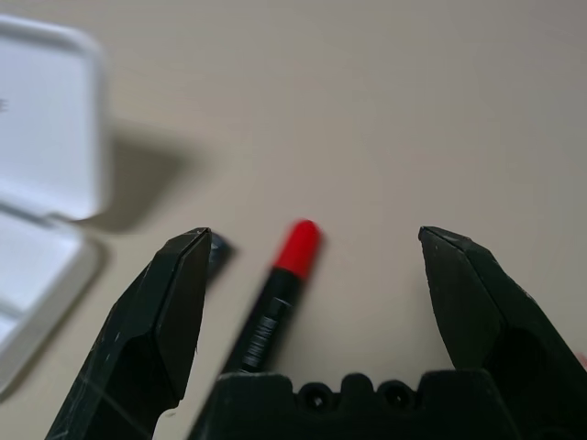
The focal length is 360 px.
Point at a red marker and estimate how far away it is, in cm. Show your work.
Pixel: (274, 298)
Edge pixels: (260, 293), (292, 308)
Size in pixels = √((292 - 260)² + (308 - 293)²) = 35 px
True size ≈ 1.6 cm
Distance from the camera = focal length · true size / size in pixels = 360 · 1.6 / 35 = 16.5 cm
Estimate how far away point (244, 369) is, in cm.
14.8
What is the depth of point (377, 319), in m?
0.163
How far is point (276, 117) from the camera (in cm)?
24.6
